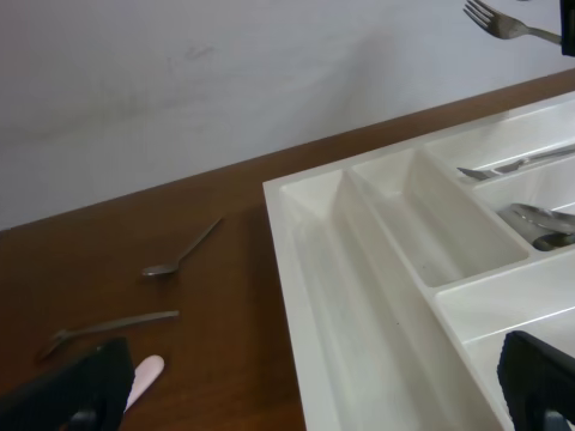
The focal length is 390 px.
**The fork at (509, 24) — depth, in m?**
I'd estimate 0.358 meters.

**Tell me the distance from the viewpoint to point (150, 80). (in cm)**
Estimated at 54.4 centimeters.

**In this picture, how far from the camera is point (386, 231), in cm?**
The depth is 30.8 centimeters.

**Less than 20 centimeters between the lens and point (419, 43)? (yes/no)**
No

